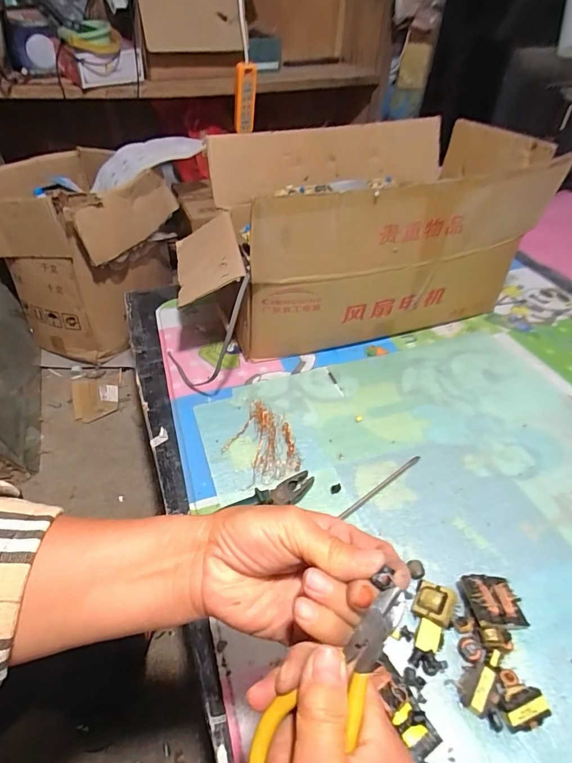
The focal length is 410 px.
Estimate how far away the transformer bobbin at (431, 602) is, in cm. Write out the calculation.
Endpoints: (414, 598), (454, 612)
Actual size ≈ 4.6 cm
Size in the image = √((454 - 414)² + (612 - 598)²) = 42 px
Distance from the camera = focal length · actual size / size in the image = 410 · 4.6 / 42 = 44.9 cm
